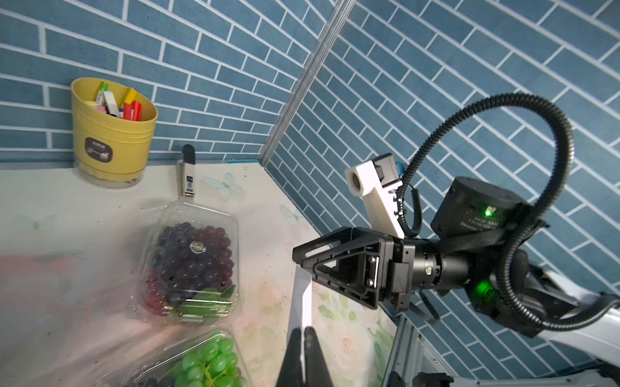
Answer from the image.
range to the sticker near (198, 247)	36.0 centimetres
measured depth of the spot at (60, 287)	29.9 centimetres
the spot at (103, 43) depth estimate	36.0 centimetres
range to the spot at (74, 84)	35.3 centimetres
d(the spot at (525, 143), the sticker near (198, 247))	71.7 centimetres
depth of the spot at (528, 50)	46.7 centimetres
